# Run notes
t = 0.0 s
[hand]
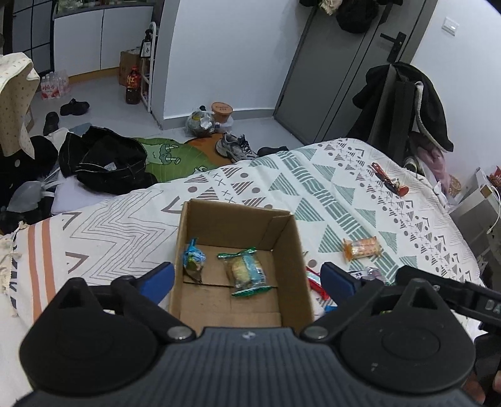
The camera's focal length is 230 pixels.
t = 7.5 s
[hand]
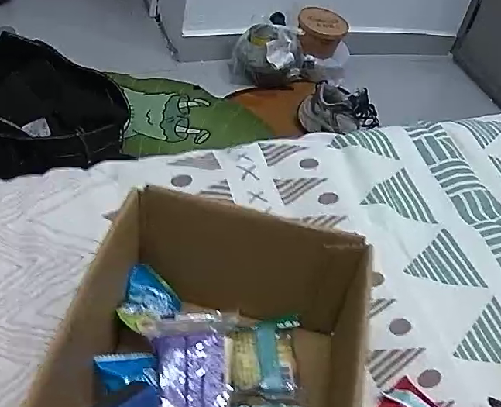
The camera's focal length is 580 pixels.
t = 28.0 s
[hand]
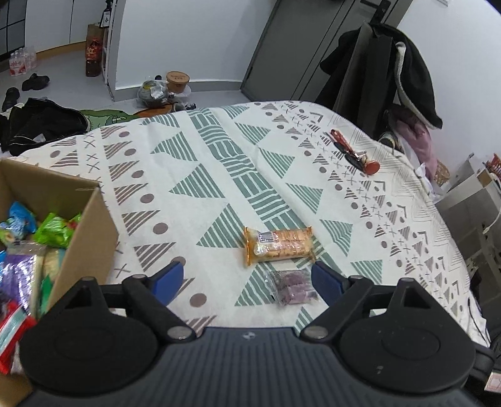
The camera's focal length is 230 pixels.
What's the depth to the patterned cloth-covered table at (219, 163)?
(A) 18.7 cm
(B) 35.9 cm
B
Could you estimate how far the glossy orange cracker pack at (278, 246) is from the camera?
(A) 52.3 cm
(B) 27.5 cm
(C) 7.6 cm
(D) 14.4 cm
B
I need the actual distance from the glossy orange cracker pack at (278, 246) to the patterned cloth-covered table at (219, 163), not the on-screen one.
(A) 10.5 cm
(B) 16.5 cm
B
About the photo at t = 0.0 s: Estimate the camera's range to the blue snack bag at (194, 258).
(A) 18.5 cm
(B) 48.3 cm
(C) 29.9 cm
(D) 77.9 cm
C
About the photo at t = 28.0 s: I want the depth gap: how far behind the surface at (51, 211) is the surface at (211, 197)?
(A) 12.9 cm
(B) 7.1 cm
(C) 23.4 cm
A
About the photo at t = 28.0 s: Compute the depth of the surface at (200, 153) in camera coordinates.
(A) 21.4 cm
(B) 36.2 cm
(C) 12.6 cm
B
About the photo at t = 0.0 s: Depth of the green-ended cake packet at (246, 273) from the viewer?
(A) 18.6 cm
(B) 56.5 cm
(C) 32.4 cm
C
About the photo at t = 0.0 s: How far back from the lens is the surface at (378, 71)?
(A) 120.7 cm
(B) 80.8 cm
B
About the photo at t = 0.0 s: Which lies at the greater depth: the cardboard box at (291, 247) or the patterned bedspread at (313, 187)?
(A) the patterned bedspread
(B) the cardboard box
A
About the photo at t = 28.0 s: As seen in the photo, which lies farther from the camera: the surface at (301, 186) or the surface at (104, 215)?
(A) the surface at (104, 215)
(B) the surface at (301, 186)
B
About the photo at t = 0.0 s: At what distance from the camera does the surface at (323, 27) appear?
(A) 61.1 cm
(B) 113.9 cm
B
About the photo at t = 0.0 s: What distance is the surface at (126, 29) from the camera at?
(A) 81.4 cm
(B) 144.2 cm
B
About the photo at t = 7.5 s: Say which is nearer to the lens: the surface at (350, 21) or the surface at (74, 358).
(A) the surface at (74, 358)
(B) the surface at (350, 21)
A
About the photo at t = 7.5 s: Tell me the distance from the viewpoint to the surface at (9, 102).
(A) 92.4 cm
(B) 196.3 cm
A
